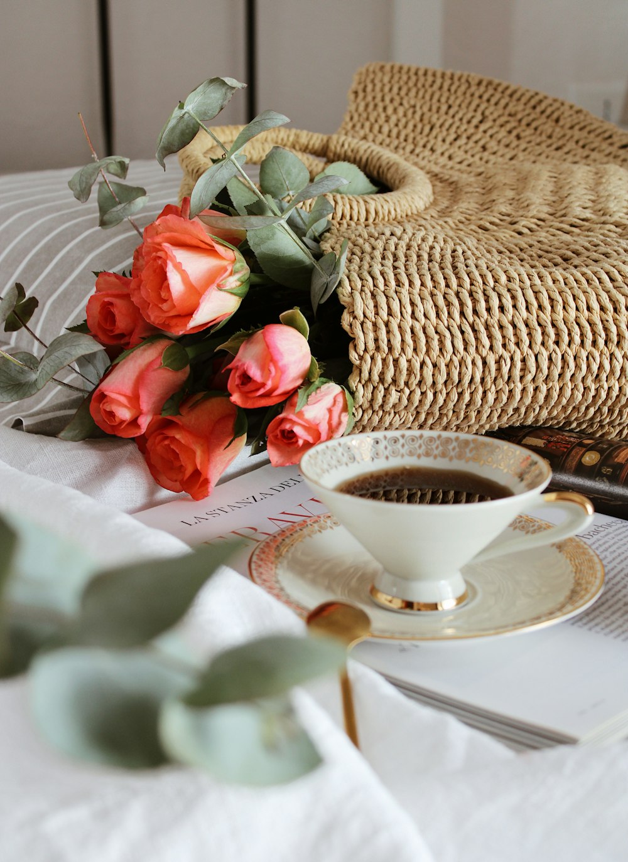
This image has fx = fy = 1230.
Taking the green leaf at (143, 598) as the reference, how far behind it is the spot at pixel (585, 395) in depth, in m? Approximately 0.40 m
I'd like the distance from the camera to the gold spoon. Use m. Approximately 0.43 m
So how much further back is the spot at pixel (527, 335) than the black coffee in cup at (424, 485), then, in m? Approximately 0.12 m
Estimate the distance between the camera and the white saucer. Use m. Approximately 0.53 m
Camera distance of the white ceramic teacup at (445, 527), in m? Approximately 0.48 m
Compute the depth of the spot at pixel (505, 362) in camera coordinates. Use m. Approximately 0.66 m
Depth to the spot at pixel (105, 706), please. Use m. Approximately 0.29 m
